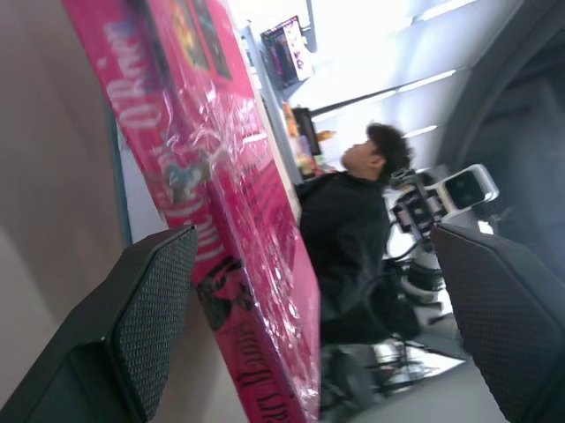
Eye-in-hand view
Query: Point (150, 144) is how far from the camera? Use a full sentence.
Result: Relative to the camera, point (150, 144) sits at a depth of 11.9 cm.
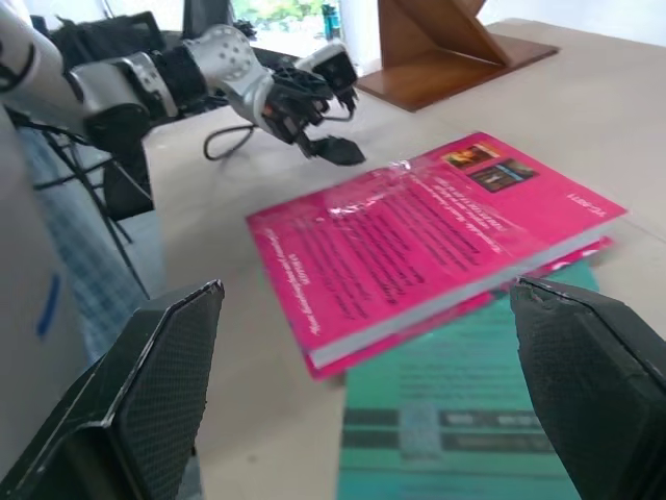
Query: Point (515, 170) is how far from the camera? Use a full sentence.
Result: Relative to the camera, point (515, 170) sits at a depth of 36.6 cm.
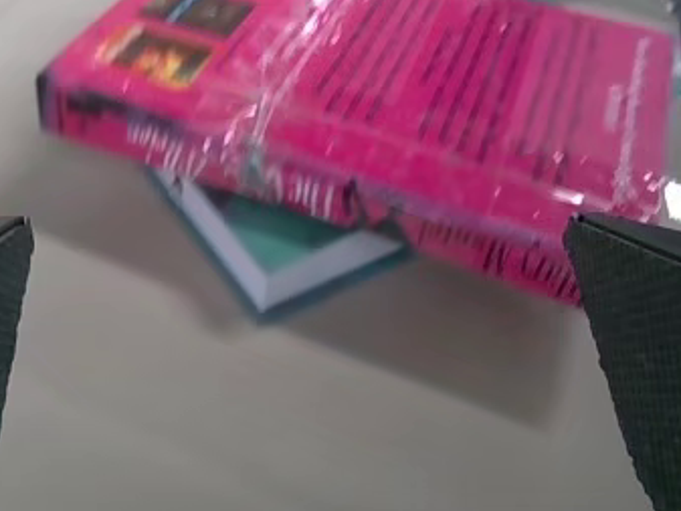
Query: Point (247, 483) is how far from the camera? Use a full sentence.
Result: Relative to the camera, point (247, 483) sits at a depth of 23.7 cm.
